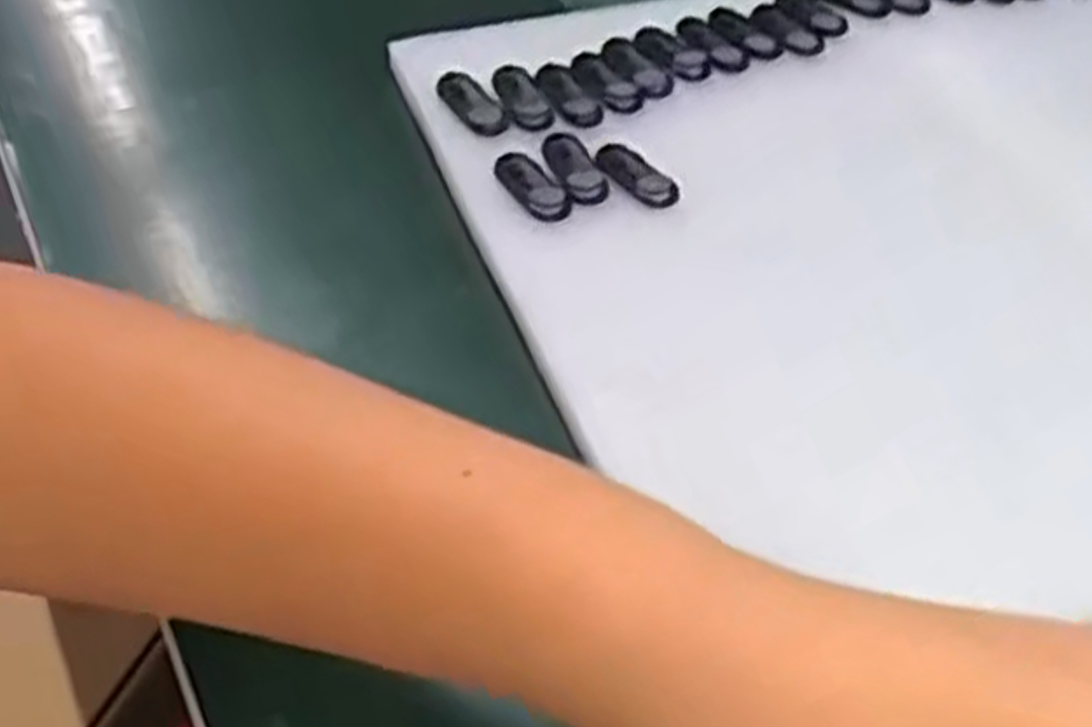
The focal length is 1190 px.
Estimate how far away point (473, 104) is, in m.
0.39
